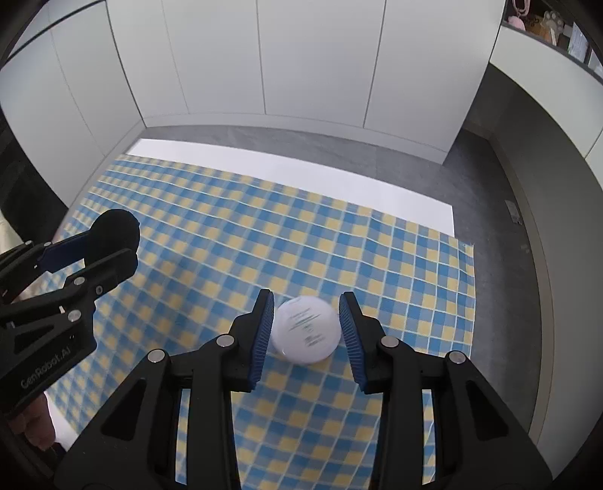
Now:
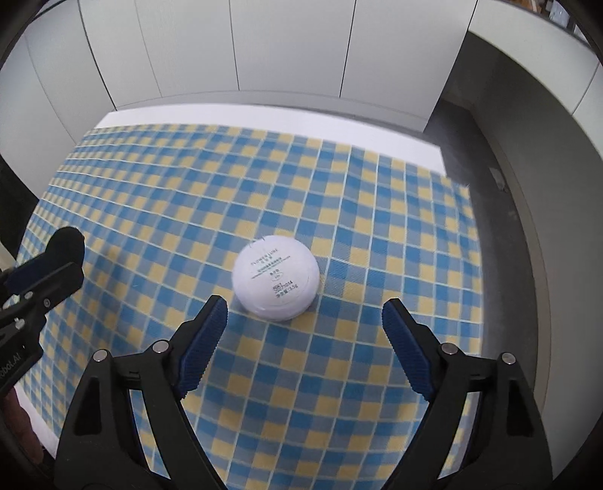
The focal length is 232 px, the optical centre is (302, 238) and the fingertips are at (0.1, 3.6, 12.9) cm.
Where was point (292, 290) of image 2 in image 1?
[320, 341]
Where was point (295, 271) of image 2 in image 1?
[323, 327]
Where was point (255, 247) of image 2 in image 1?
[293, 304]
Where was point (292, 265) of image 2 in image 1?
[321, 322]
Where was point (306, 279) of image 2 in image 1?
[331, 334]
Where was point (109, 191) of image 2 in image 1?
[148, 229]
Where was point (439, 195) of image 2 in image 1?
[445, 256]
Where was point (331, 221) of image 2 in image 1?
[349, 282]
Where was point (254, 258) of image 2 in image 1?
[292, 314]
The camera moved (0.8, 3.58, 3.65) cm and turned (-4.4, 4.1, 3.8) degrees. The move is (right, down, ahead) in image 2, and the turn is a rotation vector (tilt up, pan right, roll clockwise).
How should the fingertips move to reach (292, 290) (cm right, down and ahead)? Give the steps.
In image 1: (320, 341)
Lens distortion: too large to triangulate
Estimated depth ≈ 13.5 cm
Right of the camera = (x - centre x) · depth / focal length = (292 - 302) · 13.5 / 232 = -0.6 cm
Down from the camera = (y - centre y) · depth / focal length = (290 - 238) · 13.5 / 232 = 3.0 cm
From the fingertips = (right, down, depth) - fingertips = (-0.6, 3.0, 13.5) - (0.1, 3.6, 12.9) = (-0.7, -0.6, 0.6) cm
Would closing now pinch that exact spot? maybe
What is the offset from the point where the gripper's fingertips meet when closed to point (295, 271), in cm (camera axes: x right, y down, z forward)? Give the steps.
In image 1: (323, 327)
Lens distortion: too large to triangulate
Estimated depth ≈ 13.9 cm
Right of the camera = (x - centre x) · depth / focal length = (295 - 302) · 13.9 / 232 = -0.4 cm
Down from the camera = (y - centre y) · depth / focal length = (271 - 238) · 13.9 / 232 = 2.0 cm
From the fingertips = (right, down, depth) - fingertips = (-0.4, 2.0, 13.9) - (0.1, 3.6, 12.9) = (-0.5, -1.6, 1.0) cm
Would closing now pinch that exact spot? maybe
